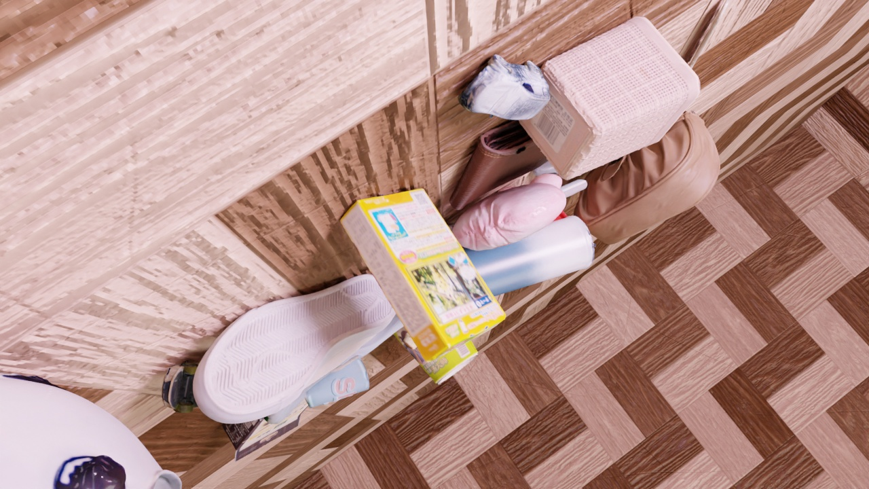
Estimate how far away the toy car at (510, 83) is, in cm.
46.4
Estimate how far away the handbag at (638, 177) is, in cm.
83.7
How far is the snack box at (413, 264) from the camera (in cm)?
52.1
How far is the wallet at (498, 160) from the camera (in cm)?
60.7
